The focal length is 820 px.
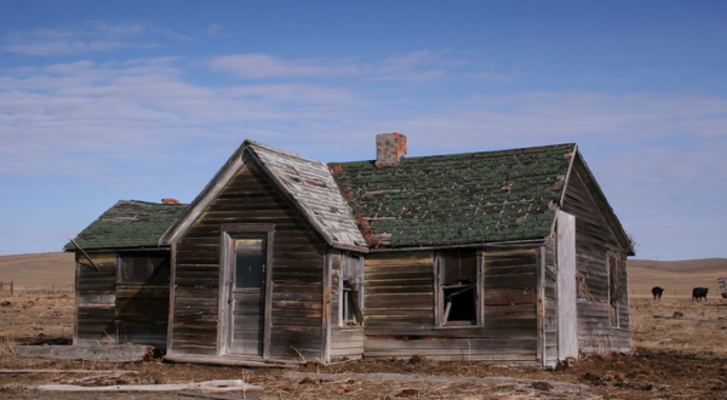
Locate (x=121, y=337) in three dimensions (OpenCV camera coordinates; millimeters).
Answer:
(-6053, 3443, 20516)

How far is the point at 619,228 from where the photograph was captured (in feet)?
71.1

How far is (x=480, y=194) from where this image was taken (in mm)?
18312

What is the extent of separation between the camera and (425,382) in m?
13.7

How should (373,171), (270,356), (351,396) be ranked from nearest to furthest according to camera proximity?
(351,396) < (270,356) < (373,171)

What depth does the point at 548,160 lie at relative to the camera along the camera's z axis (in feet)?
61.2

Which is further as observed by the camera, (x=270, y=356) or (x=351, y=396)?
(x=270, y=356)

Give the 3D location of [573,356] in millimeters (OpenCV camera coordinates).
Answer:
(4570, 3411, 17812)

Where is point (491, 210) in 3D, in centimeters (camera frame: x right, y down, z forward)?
(274, 22, 1756)

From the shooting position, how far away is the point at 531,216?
16844mm

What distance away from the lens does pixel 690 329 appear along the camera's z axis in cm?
3072

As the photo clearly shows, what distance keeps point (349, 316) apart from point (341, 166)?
480 cm

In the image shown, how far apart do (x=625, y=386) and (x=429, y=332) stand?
4.57 m

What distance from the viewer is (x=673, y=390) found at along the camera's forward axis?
44.3 ft

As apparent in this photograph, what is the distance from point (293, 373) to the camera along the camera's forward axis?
14.8m

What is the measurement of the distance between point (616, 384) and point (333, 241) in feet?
19.4

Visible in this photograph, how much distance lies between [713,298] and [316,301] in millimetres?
56341

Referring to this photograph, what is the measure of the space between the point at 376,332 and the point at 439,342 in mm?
1499

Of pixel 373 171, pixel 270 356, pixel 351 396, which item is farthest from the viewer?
pixel 373 171

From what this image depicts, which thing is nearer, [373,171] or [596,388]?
[596,388]

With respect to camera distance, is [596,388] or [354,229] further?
[354,229]

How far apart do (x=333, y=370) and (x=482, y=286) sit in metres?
3.53

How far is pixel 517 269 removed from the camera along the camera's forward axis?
54.3ft
